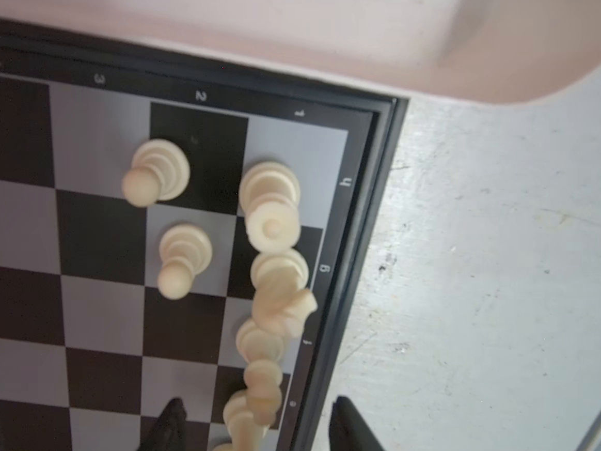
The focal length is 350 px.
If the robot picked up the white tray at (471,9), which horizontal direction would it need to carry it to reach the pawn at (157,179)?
left
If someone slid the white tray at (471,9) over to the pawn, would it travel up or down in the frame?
down
